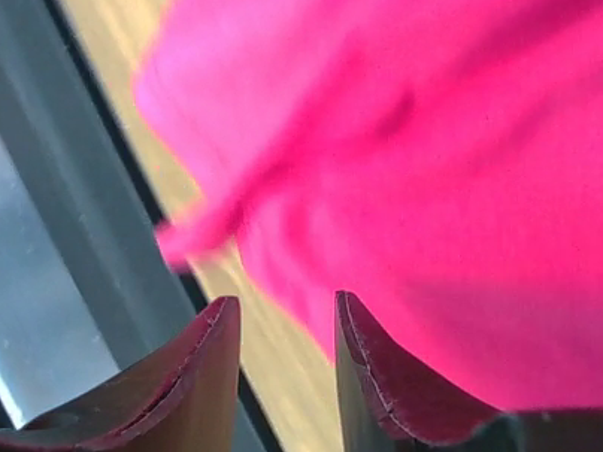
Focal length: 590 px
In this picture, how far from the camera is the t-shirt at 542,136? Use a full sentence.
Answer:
The camera's distance to the t-shirt at 542,136 comes out to 12.4 cm.
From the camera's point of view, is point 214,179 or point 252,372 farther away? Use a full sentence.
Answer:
Of point 252,372 and point 214,179, the one with the larger depth is point 252,372.
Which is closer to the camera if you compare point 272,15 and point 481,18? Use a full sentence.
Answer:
Of point 272,15 and point 481,18, the shallower in depth is point 481,18.
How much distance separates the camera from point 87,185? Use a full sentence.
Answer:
The estimated depth of point 87,185 from the camera is 30.6 cm.
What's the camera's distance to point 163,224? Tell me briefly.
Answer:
Point 163,224 sits 27.0 cm from the camera.
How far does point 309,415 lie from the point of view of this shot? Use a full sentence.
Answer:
The estimated depth of point 309,415 from the camera is 24.6 cm.
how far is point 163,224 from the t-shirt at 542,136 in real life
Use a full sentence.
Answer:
The vector from the t-shirt at 542,136 to point 163,224 has a length of 18.6 cm.
